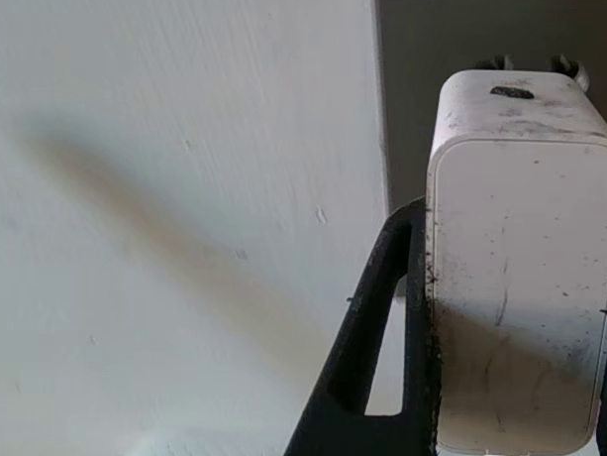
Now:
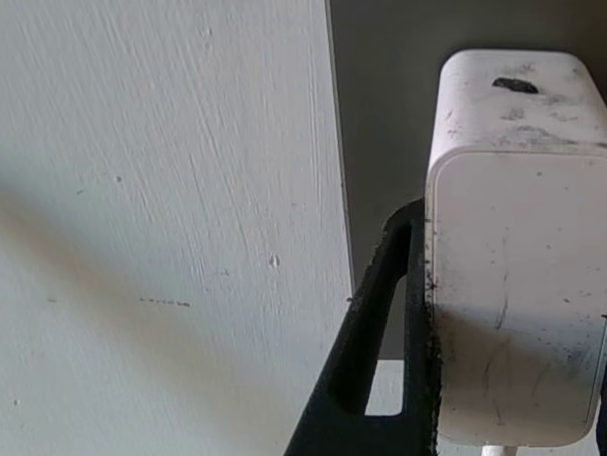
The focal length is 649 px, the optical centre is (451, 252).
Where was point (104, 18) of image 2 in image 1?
[181, 7]
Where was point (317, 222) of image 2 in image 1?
[358, 182]
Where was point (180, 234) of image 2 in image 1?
[240, 192]
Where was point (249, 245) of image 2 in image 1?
[298, 202]
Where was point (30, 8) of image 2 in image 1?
out of view
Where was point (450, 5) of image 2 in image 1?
out of view
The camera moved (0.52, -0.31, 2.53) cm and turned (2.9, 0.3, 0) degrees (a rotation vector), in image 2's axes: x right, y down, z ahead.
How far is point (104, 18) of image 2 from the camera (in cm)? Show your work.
Match in image 1: (181, 7)
Lens distortion: small
With the camera's turn undone = (181, 7) rotated by (-2.9, -0.3, 0) degrees = (182, 43)
Parallax in x = 182 - 104 = 78 px
Pixels from centre = 182 - 451 = -269 px
Depth = (focal length * move right - pixels from centre * move ahead) / parallax = (649 * 0.52 - (-269) * 2.53) / 78 = (337.48 - (-680.57)) / 78 = 1018.05 / 78 = 13.1 cm
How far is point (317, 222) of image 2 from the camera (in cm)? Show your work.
Match in image 1: (358, 182)
Lens distortion: small
With the camera's turn undone = (358, 182) rotated by (-2.9, -0.3, 0) degrees = (355, 215)
Parallax in x = 355 - 317 = 38 px
Pixels from centre = 355 - 451 = -96 px
Depth = (focal length * move right - pixels from centre * move ahead) / parallax = (649 * 0.52 - (-96) * 2.53) / 38 = (337.48 - (-242.88)) / 38 = 580.36 / 38 = 15.3 cm
